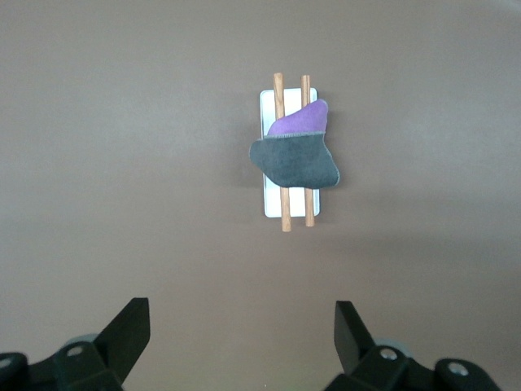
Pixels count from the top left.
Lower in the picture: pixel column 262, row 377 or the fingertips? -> pixel column 262, row 377
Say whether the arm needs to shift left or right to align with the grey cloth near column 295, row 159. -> right
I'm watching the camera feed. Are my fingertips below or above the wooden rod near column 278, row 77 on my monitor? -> below
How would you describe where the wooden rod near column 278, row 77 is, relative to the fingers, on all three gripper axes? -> 3.2 cm to the right; 21.5 cm up; 32.4 cm forward
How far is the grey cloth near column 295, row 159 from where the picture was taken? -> 47.7 cm
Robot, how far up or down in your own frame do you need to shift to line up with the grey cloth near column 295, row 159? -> 9.4 cm up
